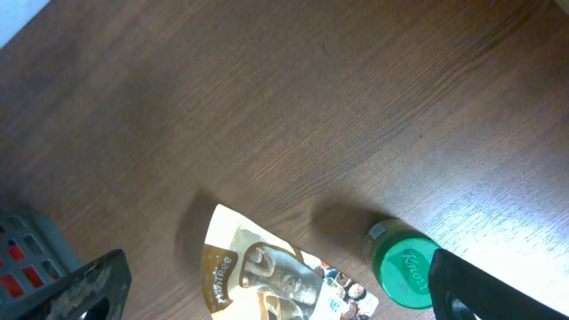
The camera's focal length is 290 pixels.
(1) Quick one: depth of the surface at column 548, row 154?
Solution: About 32.2cm from the camera.
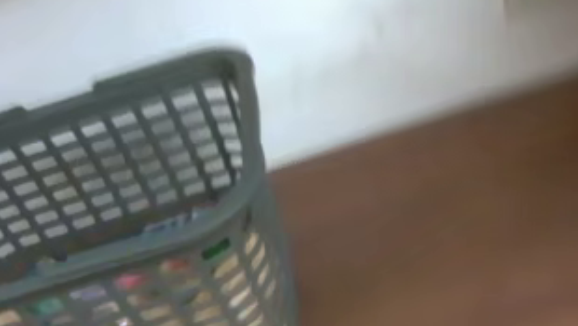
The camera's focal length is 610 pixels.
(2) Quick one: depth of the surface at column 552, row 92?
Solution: About 89.6cm from the camera.
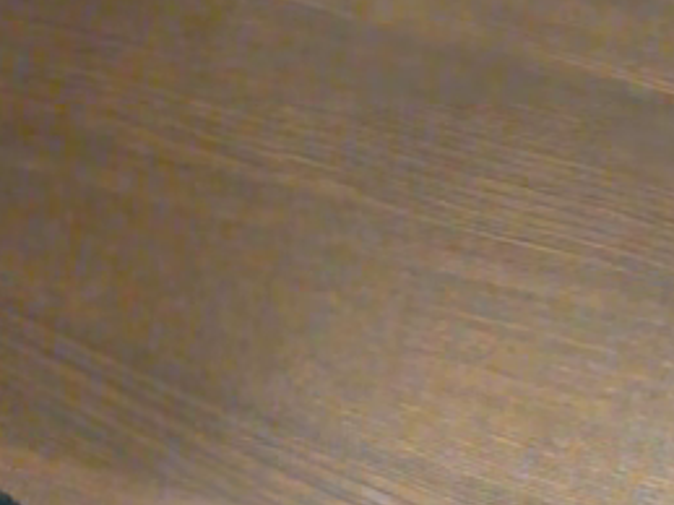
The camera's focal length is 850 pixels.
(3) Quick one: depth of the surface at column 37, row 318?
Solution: About 50.3cm from the camera.
